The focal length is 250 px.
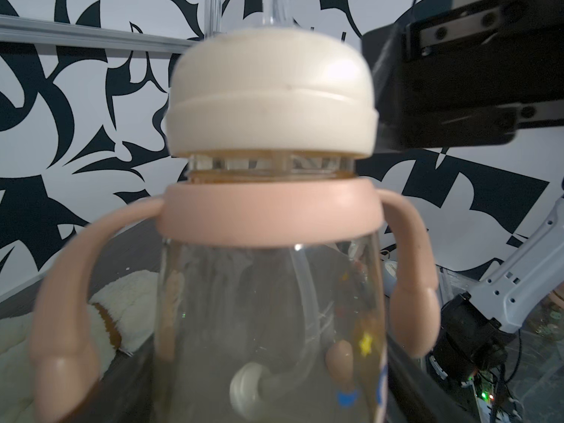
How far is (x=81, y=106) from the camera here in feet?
1.523

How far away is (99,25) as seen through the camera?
44.9cm

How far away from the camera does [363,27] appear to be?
1.949ft

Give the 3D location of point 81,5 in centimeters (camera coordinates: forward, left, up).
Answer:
(41.2, 36.5, 34.9)

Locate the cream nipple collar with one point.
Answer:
(272, 102)

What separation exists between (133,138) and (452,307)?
73.6 cm

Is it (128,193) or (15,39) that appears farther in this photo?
(128,193)

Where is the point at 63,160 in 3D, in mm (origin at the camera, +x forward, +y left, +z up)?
(467, 436, 95)

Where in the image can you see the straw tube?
[310,305]

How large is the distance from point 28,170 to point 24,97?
11.8 centimetres

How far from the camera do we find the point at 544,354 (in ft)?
1.907

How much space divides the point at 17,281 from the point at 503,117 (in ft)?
2.366

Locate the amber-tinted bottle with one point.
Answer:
(272, 332)

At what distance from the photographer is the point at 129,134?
58.4cm

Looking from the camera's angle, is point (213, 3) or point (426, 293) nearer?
point (426, 293)

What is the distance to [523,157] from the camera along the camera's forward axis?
602mm

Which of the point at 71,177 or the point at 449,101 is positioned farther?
the point at 71,177

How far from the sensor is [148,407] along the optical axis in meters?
0.070

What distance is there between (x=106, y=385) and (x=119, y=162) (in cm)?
64.1

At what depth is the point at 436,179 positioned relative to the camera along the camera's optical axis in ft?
2.224
